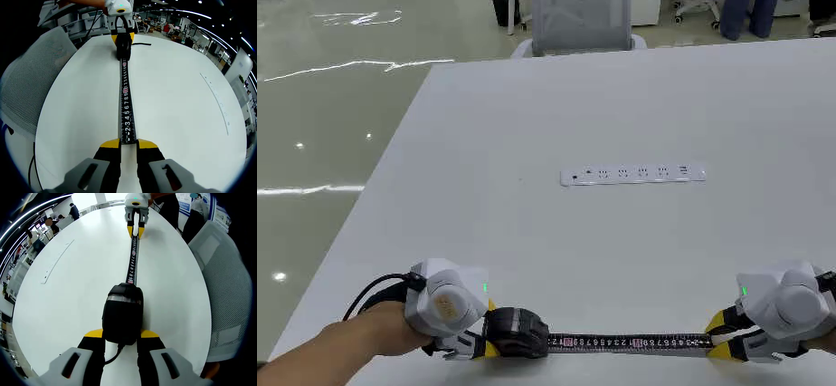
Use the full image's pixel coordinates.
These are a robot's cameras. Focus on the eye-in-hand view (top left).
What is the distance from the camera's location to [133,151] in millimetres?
117

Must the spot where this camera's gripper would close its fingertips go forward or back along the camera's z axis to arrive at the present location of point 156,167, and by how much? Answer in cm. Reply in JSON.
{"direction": "back", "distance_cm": 7.9}

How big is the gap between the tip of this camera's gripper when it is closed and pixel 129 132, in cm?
1.0

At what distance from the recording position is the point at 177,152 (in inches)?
4.50

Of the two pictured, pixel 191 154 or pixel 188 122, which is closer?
pixel 191 154

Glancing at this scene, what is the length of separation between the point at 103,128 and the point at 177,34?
502.2 centimetres

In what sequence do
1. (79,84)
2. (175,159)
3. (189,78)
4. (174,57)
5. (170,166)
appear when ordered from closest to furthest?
(170,166), (175,159), (79,84), (189,78), (174,57)

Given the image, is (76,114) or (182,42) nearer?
(76,114)

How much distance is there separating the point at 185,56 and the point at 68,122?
0.578 metres

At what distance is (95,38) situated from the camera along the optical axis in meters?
0.414

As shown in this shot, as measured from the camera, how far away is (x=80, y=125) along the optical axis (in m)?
0.132

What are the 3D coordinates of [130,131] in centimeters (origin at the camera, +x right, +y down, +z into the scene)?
(0.2, 5.0, 12.9)

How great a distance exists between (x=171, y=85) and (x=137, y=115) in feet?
0.414

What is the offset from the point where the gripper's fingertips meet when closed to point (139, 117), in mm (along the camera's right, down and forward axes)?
(13, -29, 25)

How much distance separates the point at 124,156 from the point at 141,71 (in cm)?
20.6

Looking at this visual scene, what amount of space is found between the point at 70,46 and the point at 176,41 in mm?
4427

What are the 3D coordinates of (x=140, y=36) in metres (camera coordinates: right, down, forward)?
(0.073, -0.423, 0.457)

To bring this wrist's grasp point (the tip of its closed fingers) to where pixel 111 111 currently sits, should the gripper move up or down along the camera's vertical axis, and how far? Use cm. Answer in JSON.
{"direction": "up", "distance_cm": 4.0}

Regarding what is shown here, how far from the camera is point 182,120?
0.152 meters

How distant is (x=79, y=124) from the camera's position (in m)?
0.132

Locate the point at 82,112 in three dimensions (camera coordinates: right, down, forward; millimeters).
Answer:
(-91, 25, 146)

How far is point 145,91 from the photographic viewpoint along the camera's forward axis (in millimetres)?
186

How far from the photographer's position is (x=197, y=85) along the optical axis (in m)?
0.221

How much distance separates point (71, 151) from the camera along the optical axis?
0.102 meters

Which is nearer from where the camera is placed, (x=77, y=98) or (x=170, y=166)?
(x=170, y=166)

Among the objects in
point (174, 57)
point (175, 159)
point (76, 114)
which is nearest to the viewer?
point (175, 159)

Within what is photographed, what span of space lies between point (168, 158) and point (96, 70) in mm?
268
